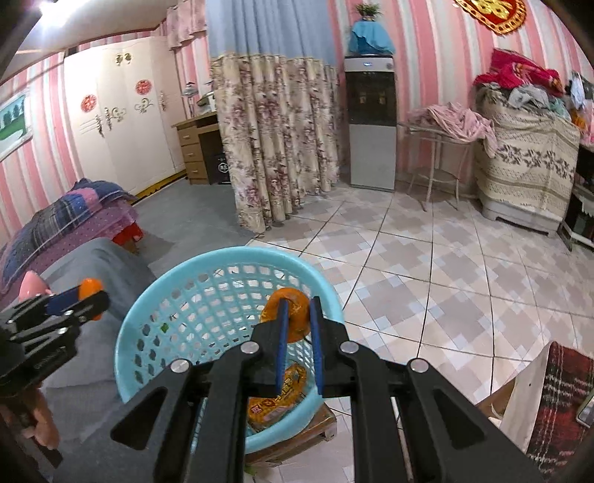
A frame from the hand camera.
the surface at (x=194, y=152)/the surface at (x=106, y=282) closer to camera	surface at (x=106, y=282)
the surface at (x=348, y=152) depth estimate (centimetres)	171
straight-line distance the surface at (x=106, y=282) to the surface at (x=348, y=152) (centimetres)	179
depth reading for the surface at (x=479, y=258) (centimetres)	89
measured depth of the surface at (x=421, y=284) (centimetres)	84
